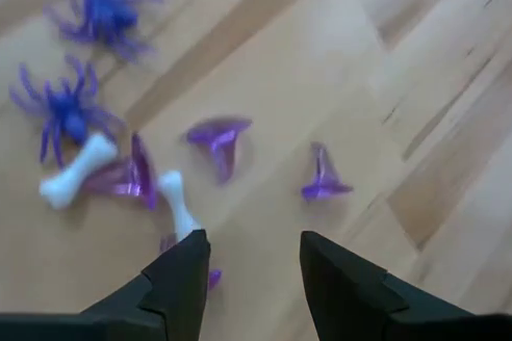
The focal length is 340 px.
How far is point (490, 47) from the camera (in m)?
0.18
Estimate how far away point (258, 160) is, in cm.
12.9
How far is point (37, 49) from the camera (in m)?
0.10
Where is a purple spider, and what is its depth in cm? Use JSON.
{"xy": [67, 105], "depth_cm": 10.0}
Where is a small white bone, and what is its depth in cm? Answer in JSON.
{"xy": [57, 188], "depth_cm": 10.0}
